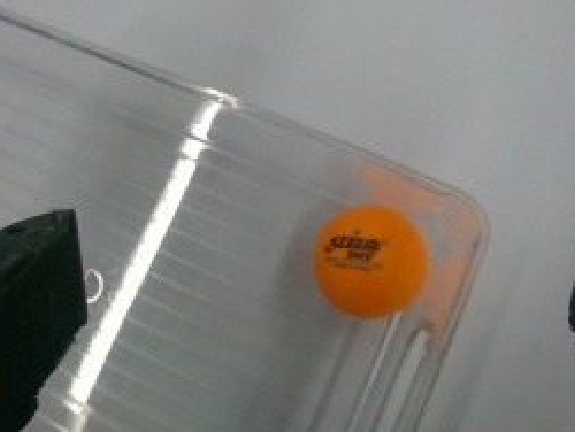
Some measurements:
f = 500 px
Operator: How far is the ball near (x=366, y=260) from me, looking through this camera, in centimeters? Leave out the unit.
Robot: 15.8
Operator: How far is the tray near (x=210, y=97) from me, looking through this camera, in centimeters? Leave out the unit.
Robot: 22.5
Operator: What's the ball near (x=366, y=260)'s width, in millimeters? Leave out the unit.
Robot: 38
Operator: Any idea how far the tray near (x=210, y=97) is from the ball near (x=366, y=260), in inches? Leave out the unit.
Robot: 4.4
